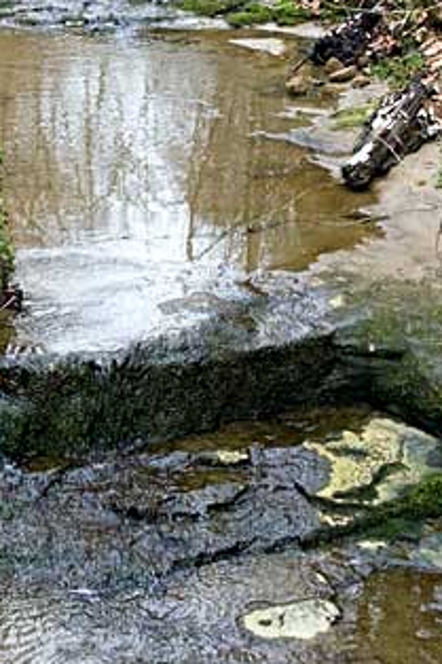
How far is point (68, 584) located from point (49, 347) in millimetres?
1330

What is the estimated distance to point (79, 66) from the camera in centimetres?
1078

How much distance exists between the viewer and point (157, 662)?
17.9 ft

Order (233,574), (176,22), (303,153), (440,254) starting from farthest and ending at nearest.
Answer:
(176,22), (303,153), (440,254), (233,574)

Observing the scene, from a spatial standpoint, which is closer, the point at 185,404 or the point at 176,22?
the point at 185,404

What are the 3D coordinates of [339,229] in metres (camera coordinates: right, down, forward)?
(0.75, -0.65, 8.08)

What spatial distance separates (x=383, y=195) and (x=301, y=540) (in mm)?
3052

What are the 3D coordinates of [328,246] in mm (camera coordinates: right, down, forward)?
(661, -530, 7854)

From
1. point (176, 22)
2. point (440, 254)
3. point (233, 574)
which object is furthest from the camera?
point (176, 22)

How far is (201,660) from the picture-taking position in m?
5.47

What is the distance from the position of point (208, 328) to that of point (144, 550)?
1.35 meters

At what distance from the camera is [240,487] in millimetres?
6484

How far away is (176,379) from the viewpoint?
6758mm

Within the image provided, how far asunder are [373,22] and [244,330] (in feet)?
17.0

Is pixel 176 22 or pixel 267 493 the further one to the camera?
pixel 176 22

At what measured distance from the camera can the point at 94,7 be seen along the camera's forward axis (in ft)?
40.3

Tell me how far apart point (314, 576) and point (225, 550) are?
428 millimetres

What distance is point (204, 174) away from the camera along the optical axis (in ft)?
29.1

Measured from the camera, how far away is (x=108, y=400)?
6.67m

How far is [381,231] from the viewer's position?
8.02 meters

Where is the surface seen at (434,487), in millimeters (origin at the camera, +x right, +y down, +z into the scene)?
(1049, 758, 6467)

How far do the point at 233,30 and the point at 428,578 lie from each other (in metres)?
7.08

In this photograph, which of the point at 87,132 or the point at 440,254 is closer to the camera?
the point at 440,254
